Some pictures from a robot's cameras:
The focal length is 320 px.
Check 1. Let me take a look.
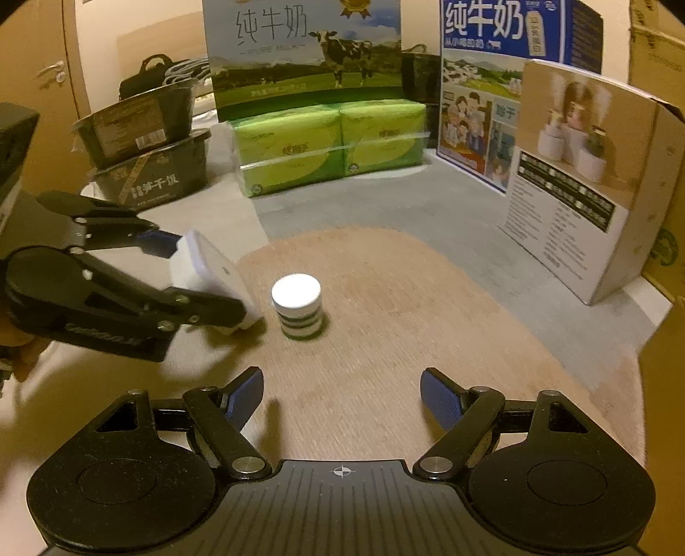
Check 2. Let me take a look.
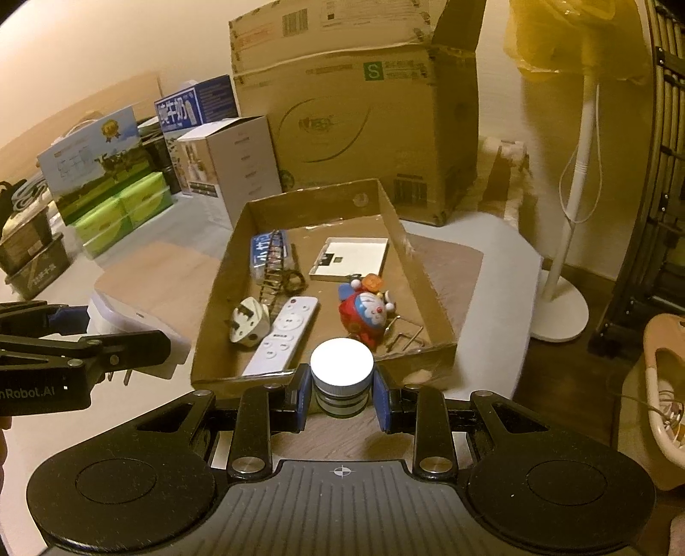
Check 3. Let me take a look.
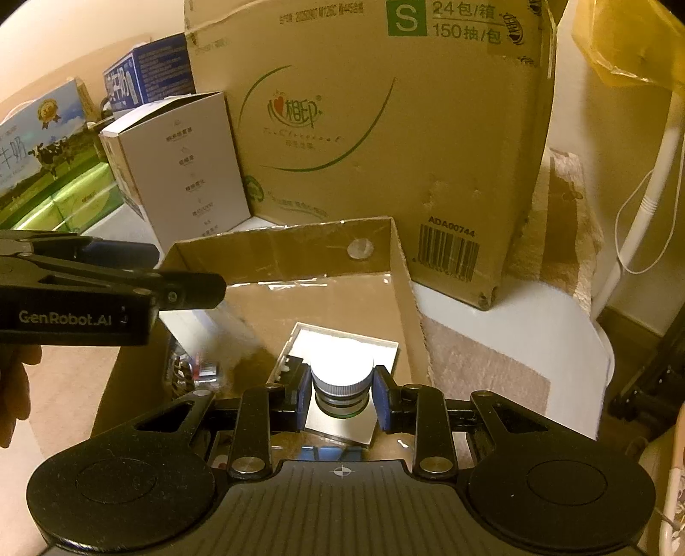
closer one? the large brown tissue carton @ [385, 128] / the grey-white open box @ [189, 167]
the large brown tissue carton
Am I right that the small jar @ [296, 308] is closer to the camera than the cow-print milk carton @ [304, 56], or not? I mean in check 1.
yep
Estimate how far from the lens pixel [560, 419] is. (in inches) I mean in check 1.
2.8 in
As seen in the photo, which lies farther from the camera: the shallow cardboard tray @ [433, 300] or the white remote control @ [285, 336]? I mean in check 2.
the white remote control
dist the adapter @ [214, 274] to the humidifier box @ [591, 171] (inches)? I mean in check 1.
10.8 in
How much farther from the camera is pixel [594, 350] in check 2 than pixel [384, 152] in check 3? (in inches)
20.0 in
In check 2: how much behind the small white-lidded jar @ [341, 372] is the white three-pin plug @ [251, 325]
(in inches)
7.4 in
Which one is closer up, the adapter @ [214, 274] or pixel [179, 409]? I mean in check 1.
pixel [179, 409]
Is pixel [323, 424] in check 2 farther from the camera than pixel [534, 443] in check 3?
yep
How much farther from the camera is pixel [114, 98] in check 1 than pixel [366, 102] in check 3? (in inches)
28.9 in
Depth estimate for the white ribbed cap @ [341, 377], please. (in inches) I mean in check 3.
5.0 in
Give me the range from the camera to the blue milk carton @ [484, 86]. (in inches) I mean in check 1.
12.4 in
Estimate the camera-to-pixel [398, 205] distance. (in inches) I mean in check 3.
10.3 in
